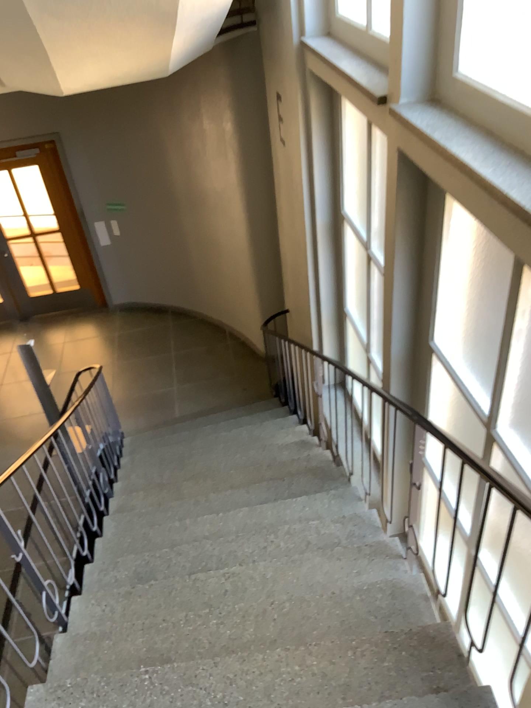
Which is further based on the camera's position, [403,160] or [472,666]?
[403,160]

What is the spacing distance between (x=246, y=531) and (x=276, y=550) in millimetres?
324

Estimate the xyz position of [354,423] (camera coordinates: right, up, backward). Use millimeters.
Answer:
(517, -442, -3412)

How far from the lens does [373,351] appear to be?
4098 millimetres

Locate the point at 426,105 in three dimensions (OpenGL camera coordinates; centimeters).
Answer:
(63, 95, -233)

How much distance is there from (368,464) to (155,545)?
4.29 ft

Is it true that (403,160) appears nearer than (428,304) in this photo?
Yes

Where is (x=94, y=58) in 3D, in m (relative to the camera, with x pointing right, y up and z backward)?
(-1.06, 1.79, -3.69)

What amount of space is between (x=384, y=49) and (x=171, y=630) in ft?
9.21

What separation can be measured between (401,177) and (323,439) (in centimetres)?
249

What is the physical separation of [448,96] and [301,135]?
7.00 feet

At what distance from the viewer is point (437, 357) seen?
9.71ft

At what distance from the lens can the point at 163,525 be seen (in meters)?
3.63

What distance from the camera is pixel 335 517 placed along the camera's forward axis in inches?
135

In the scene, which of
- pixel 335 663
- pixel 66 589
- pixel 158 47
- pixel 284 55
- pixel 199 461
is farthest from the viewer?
pixel 199 461

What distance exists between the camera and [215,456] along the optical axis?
15.6 feet

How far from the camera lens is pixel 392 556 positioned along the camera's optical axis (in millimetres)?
2895

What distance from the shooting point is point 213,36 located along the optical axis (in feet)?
13.3

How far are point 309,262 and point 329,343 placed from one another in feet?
2.20

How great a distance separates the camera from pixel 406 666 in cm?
212

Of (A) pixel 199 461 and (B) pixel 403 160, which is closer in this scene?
(B) pixel 403 160

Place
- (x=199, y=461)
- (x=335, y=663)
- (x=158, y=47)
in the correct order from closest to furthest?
(x=335, y=663)
(x=158, y=47)
(x=199, y=461)

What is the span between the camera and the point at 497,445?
2.41 metres
